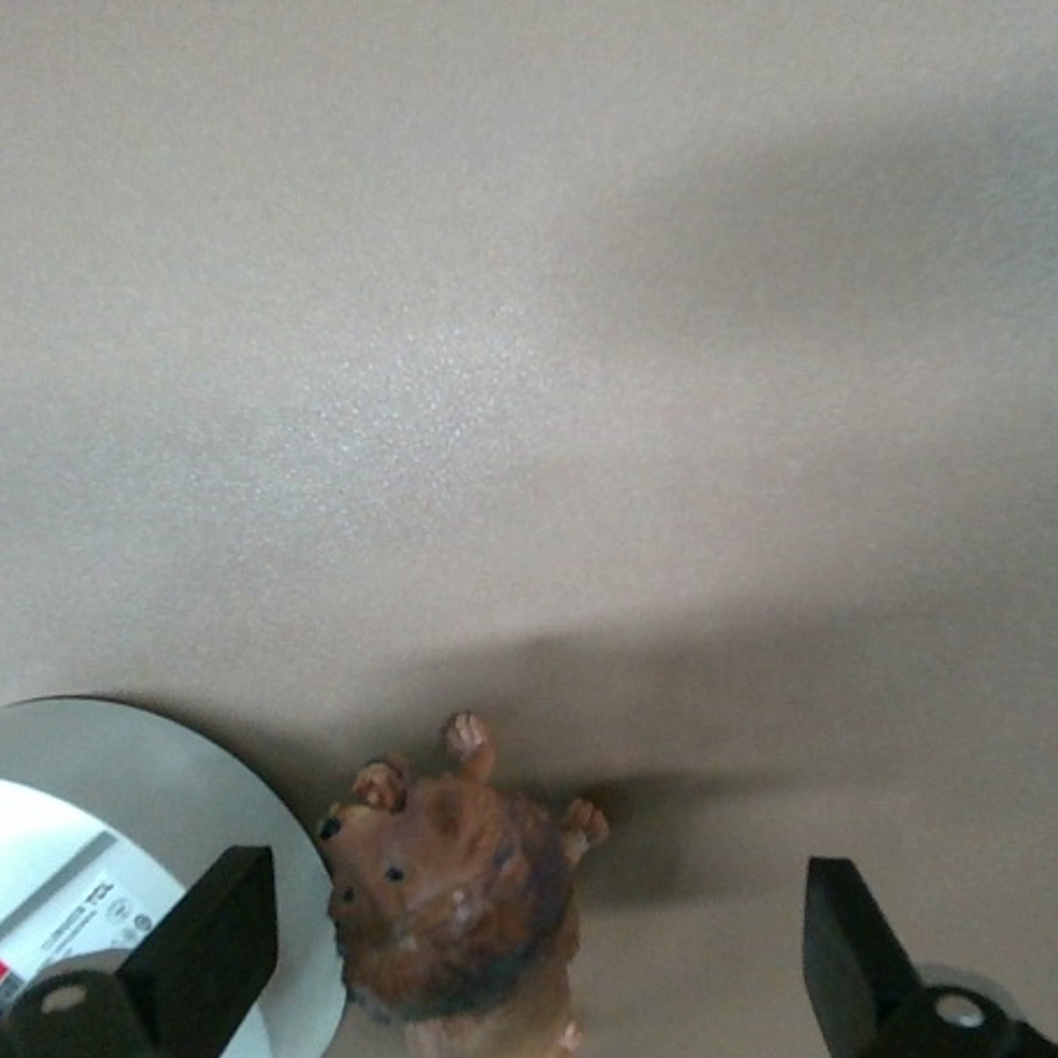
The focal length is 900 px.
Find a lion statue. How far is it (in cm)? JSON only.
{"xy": [456, 905], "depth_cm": 12.6}
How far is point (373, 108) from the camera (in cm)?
16.3
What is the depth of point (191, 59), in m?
0.165
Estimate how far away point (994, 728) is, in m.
0.177
